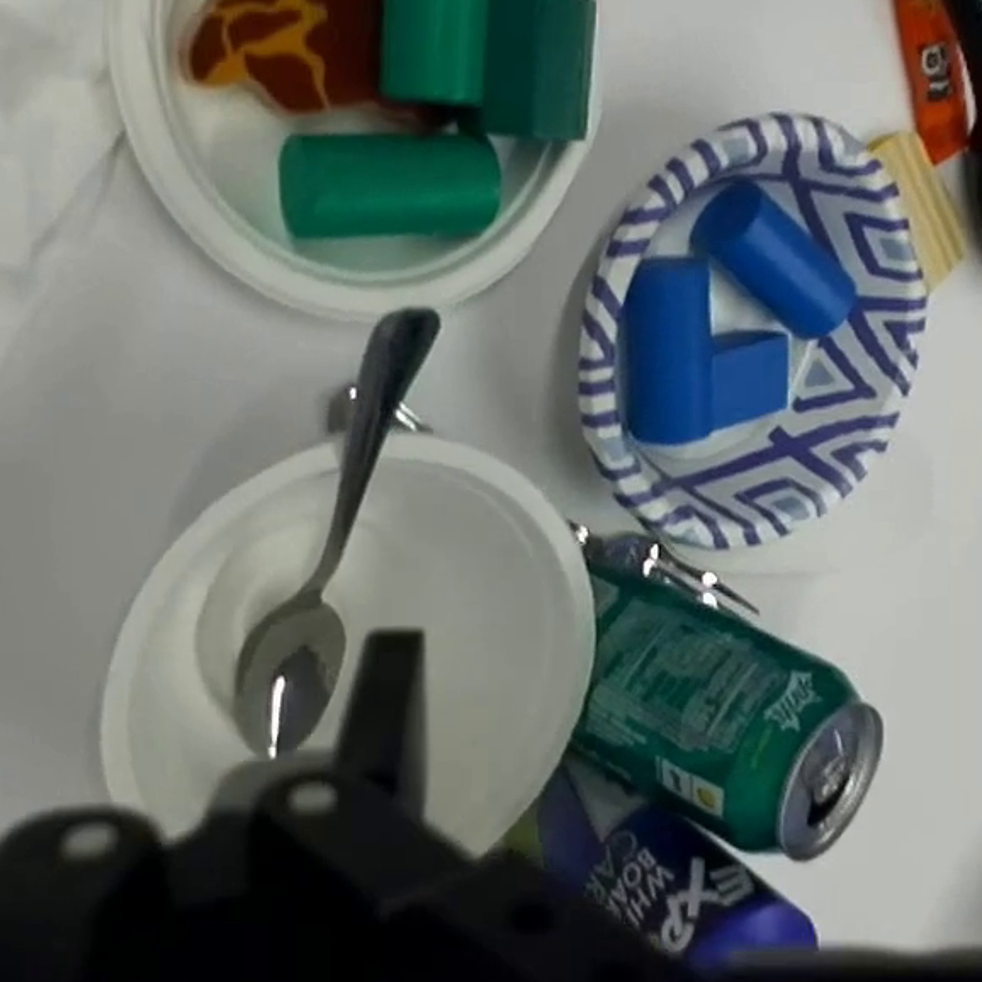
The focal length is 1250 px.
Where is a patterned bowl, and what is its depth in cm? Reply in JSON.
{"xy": [853, 418], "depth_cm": 47.6}
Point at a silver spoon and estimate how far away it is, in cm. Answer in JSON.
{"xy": [359, 456], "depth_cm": 32.8}
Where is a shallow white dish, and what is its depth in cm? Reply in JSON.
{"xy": [226, 197], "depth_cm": 36.3}
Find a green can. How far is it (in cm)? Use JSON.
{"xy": [711, 700], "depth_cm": 36.3}
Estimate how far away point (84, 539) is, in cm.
37.4
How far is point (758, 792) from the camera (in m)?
0.35
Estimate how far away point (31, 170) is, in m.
0.32
